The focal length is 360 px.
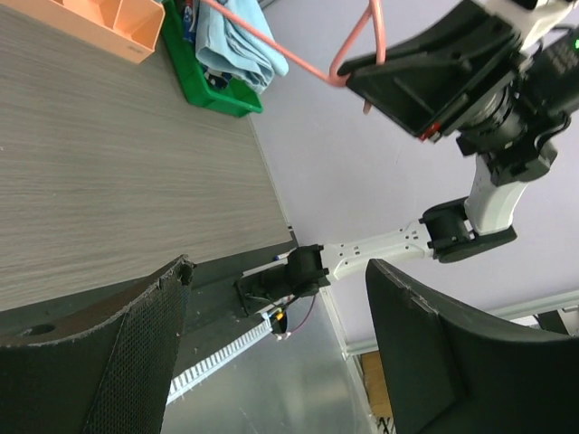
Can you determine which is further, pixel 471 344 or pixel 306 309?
pixel 306 309

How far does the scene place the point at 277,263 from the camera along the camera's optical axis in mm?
829

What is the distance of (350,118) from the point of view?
3.156ft

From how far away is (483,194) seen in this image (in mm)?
498

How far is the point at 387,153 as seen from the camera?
92.4cm

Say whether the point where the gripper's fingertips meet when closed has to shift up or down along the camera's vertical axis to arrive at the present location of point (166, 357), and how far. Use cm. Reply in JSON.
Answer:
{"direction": "down", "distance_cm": 2.6}

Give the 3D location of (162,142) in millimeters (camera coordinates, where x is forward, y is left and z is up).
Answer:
(630, 228, 136)

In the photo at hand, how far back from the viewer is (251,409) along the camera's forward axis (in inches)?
22.60

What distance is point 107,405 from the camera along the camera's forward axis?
76mm

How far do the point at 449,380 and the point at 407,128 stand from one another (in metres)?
0.250

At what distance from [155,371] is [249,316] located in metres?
0.571

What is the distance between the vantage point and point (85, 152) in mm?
482

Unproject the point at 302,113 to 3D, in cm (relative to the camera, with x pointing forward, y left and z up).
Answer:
(102.1, -3.5, 30.3)

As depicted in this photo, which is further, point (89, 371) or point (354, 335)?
point (354, 335)

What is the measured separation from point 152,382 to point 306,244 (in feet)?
3.059

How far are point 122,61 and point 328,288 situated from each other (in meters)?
0.727

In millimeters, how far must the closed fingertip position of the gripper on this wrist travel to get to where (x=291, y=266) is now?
525

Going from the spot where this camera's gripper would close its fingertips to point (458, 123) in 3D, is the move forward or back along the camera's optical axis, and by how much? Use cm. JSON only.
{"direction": "forward", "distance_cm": 14.1}

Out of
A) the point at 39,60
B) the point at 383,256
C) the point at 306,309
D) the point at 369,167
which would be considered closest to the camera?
the point at 39,60

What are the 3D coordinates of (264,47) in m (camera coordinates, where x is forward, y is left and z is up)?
(0.814, 0.059, 0.395)

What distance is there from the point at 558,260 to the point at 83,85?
0.972 meters

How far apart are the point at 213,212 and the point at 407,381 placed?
616 mm

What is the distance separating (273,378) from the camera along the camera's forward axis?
0.652 meters

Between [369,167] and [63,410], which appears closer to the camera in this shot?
[63,410]

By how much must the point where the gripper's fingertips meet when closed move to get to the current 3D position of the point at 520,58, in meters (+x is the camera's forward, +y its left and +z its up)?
(0.106, -0.171, 0.135)

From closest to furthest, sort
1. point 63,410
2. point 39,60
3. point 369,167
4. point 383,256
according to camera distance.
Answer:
point 63,410
point 39,60
point 383,256
point 369,167

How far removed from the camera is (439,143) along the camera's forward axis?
869 mm
